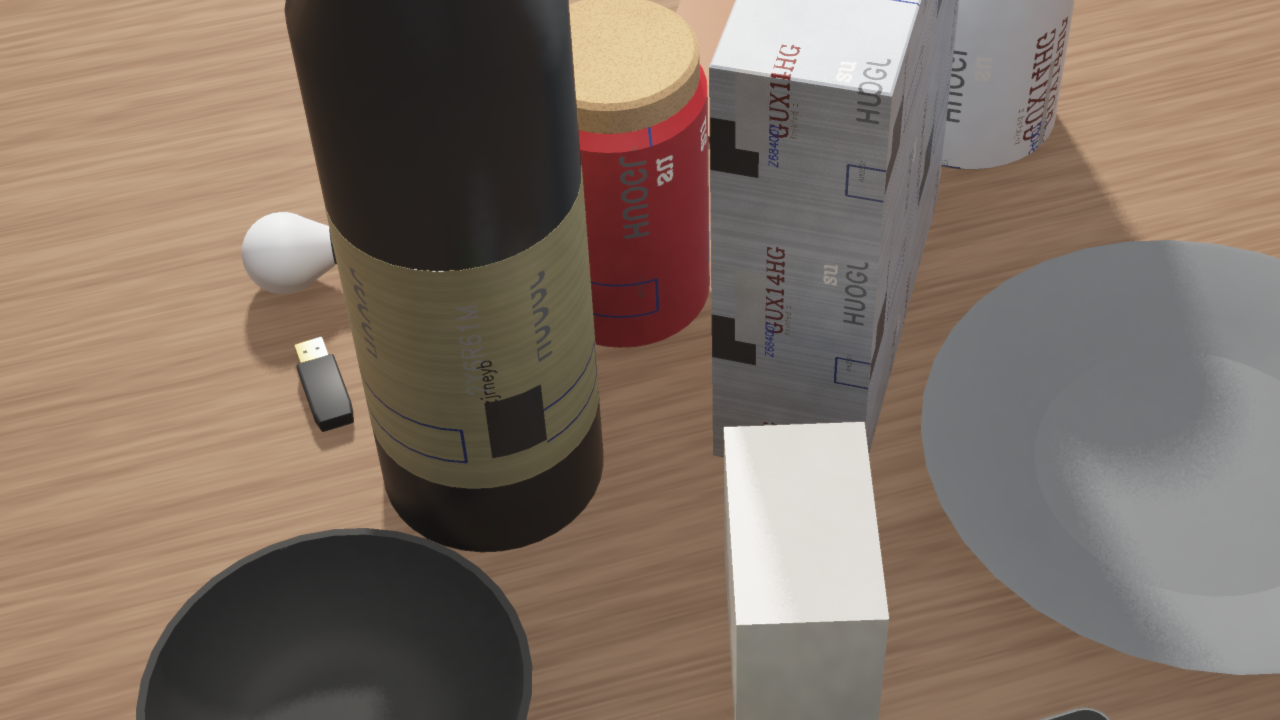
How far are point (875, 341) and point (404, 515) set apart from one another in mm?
194

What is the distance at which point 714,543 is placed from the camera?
75.7 centimetres

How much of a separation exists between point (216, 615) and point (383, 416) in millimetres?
93

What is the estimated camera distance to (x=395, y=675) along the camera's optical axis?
718mm

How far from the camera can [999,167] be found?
0.890m

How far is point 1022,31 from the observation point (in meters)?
0.825

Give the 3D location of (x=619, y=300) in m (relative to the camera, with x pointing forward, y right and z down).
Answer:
(0.796, -0.008, -0.024)

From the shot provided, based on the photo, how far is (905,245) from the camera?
76.7 centimetres

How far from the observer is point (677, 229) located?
778mm

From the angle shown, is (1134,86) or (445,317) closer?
(445,317)

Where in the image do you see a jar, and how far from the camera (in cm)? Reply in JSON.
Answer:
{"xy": [642, 168], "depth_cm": 74.4}

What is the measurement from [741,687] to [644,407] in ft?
0.542

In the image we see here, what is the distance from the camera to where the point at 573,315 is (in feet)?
2.270

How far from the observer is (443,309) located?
655mm

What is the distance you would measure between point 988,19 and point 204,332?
355mm

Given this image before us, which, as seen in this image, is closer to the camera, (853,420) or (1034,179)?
(853,420)

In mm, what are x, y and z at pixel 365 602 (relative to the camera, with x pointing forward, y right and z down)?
(728, -101, 89)

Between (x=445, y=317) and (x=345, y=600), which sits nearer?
(x=445, y=317)

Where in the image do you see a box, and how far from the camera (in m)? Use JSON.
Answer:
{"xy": [820, 201], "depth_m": 0.665}
